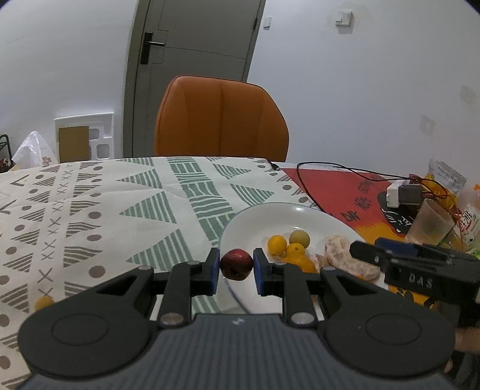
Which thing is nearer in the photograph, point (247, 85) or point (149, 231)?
point (149, 231)

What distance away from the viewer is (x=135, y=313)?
57 millimetres

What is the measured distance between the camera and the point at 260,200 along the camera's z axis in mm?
363

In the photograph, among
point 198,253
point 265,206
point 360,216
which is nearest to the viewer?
point 198,253

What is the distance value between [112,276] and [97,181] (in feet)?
0.636

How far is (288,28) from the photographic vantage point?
103.2cm

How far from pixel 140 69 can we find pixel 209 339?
158.5 centimetres

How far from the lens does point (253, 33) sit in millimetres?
1319

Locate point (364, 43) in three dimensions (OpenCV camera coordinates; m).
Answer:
(0.531, -0.658, 0.644)

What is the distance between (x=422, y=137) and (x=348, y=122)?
1.165ft

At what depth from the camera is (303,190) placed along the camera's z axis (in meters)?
0.430

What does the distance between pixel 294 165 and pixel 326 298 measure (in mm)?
501

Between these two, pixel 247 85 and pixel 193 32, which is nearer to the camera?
pixel 247 85

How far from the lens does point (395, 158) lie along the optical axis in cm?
65.4

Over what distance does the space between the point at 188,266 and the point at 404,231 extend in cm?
49.9

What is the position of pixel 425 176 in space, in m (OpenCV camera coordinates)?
(0.594, -0.076, 0.517)

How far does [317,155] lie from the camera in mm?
1030

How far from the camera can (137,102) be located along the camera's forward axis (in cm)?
131.1

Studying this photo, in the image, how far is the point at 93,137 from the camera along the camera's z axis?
50.22 inches

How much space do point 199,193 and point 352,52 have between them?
924mm

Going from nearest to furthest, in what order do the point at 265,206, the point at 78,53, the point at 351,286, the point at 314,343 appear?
the point at 314,343
the point at 351,286
the point at 265,206
the point at 78,53

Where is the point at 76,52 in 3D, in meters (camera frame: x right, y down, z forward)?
(-1.037, -0.958, 0.906)

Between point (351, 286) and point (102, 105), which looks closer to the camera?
point (351, 286)
